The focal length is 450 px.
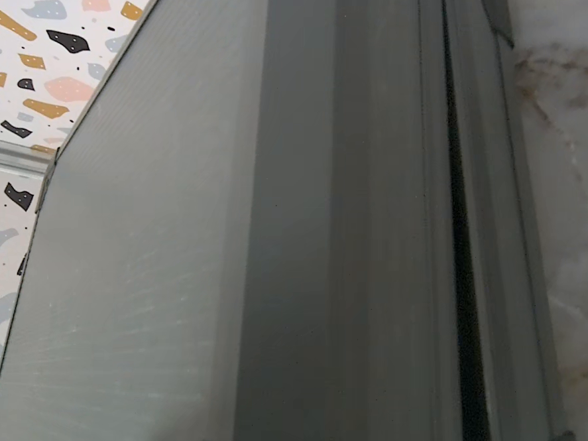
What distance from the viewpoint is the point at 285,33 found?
3.97 inches

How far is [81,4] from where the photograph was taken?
0.48 metres

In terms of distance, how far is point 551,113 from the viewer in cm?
15.7

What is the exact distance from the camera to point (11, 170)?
72.3 cm

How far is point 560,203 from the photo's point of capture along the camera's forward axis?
0.15 meters

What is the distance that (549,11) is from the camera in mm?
165

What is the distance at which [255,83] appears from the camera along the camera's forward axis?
100mm

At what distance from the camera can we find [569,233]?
0.15 meters

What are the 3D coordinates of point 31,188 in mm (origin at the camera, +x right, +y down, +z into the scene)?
(-433, -48, 741)

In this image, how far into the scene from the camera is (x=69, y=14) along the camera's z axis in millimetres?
488
